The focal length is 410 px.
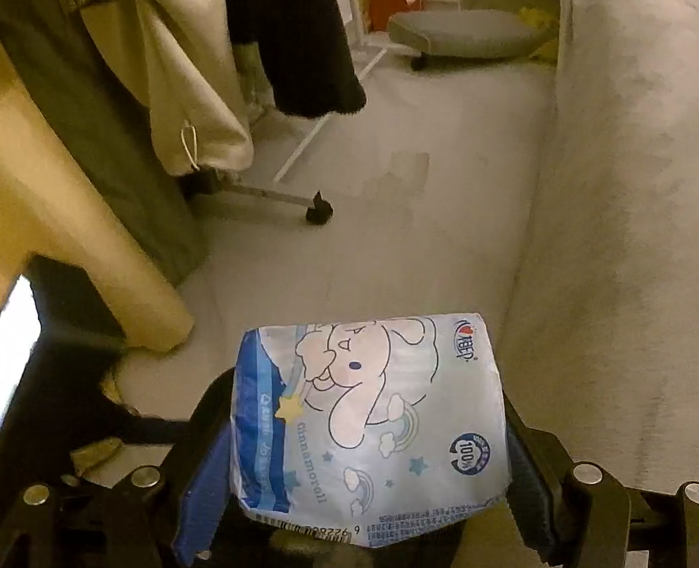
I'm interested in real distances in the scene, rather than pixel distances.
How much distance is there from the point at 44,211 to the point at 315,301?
440 millimetres

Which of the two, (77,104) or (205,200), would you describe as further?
(205,200)

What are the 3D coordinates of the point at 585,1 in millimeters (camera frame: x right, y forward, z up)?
(479, 585, 587)

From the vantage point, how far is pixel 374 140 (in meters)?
0.887

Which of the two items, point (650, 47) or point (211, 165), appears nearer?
point (650, 47)

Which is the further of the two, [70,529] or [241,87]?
[241,87]

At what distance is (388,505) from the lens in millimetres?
88

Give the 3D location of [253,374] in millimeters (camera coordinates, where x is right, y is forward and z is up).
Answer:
(-27, 109, -25)

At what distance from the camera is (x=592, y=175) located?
274 millimetres

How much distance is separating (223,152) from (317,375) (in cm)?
40.9

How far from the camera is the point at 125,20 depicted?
308 mm

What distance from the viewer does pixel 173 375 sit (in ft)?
2.069

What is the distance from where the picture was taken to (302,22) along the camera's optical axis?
392mm

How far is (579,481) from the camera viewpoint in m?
0.066

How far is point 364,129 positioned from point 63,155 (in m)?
0.673

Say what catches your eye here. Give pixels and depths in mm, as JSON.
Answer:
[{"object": "tissue pack", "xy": [367, 424], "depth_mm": 98}]

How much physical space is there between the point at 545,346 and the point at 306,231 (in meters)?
0.575

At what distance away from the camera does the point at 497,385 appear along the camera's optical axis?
9.9 cm
